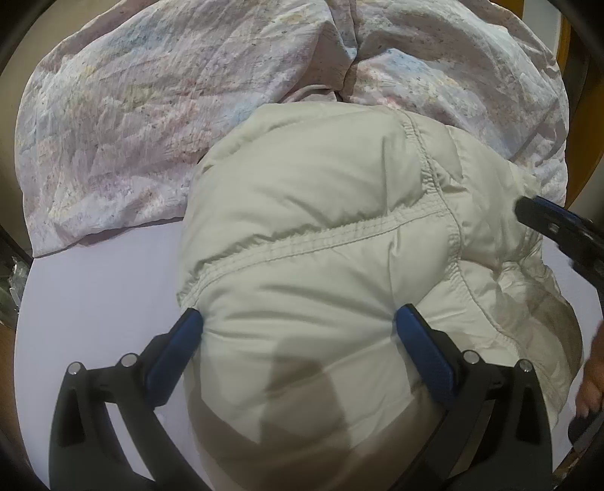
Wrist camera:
| nearer of the surface at (x=356, y=93) and the surface at (x=311, y=68) | The surface at (x=311, y=68). |
| the surface at (x=398, y=164) depth | 4 in. |
| the surface at (x=356, y=93) → the surface at (x=391, y=247) length | 9 in. |
| the surface at (x=391, y=247) distance from viewpoint | 4 in. |
